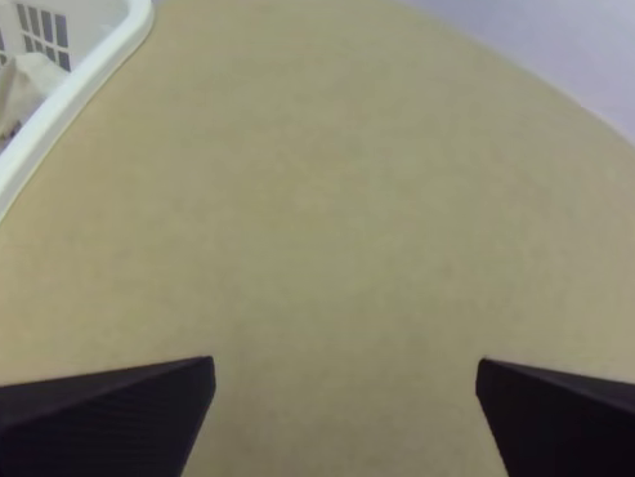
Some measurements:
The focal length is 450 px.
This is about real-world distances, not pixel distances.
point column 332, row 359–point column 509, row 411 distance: 5.2 inches
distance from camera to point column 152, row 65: 10.6 inches
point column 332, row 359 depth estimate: 8.4 inches
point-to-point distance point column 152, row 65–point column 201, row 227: 5.1 inches
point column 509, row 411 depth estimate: 3.5 inches
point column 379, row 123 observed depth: 11.4 inches
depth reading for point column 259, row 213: 9.4 inches
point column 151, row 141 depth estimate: 9.6 inches
